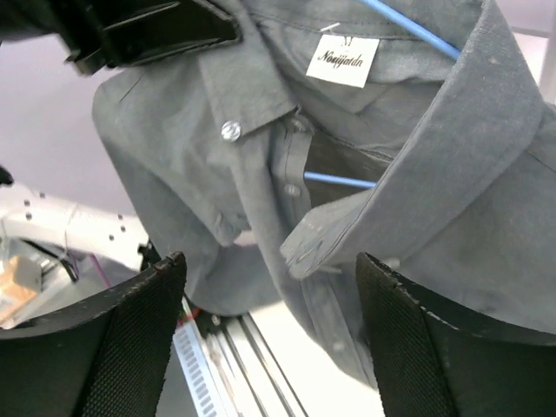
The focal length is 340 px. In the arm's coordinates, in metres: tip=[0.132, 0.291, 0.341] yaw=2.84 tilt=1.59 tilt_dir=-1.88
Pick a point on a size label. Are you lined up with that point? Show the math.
Size label: at (342, 58)
Spot straight below the gripper: (388, 409)
Offset right in the picture ≈ 0.053 m (as if seen from straight overhead; perspective puts the point's pixel left of the landing spot)
Offset up in the picture ≈ 0.087 m
Picture right, in the arm's axes = (cos(yaw), sin(yaw)) = (cos(2.84), sin(2.84)) = (-0.955, 0.297)
Picture up, in the arm's axes = (-sin(yaw), cos(yaw)) = (-0.297, -0.955)
Move = offset right * picture right + offset up * picture up = 0.053 * (-0.955, 0.297) + 0.087 * (-0.297, -0.955) = (-0.076, -0.067) m
Target = tip + move = (0.132, 0.291) + (-0.076, -0.067) = (0.056, 0.224) m
Length of the move = sqrt((-0.076)^2 + (-0.067)^2) = 0.101 m
Lined up (within 0.02 m)? 0.101 >= 0.02, so no
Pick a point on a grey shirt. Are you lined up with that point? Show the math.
Grey shirt: at (205, 132)
Spot straight below the gripper: (388, 409)
Offset right in the picture ≈ -0.052 m
Offset up in the picture ≈ 0.121 m
Picture right, in the arm's axes = (cos(yaw), sin(yaw)) = (cos(2.84), sin(2.84)) = (-0.955, 0.297)
Picture up, in the arm's axes = (-sin(yaw), cos(yaw)) = (-0.297, -0.955)
Move = offset right * picture right + offset up * picture up = -0.052 * (-0.955, 0.297) + 0.121 * (-0.297, -0.955) = (0.014, -0.131) m
Target = tip + move = (0.132, 0.291) + (0.014, -0.131) = (0.146, 0.160) m
Length of the move = sqrt(0.014^2 + (-0.131)^2) = 0.132 m
Lined up (within 0.02 m)? 0.132 >= 0.02, so no
